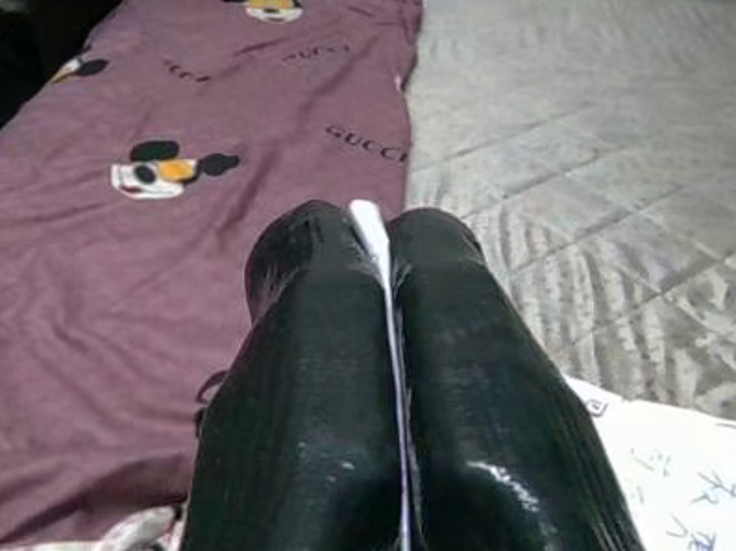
Is the surface at <365, 12> in front of the surface at <110, 389>, as seen from the camera? Format: JSON Answer: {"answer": false}
Compared to the surface at <461, 233>, how much farther from the lens is the surface at <235, 13>? [inches] Format: JSON Answer: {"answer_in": 38.2}
If you stretched a string from the surface at <69, 459> straight to the surface at <47, 122>, how long would it be? [inches] Format: JSON Answer: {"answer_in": 20.2}
depth from camera for the surface at <69, 459>
[inches] Format: JSON Answer: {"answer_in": 17.2}
How far from the camera would you say the surface at <298, 139> is? [inches] Format: JSON Answer: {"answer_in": 31.9}
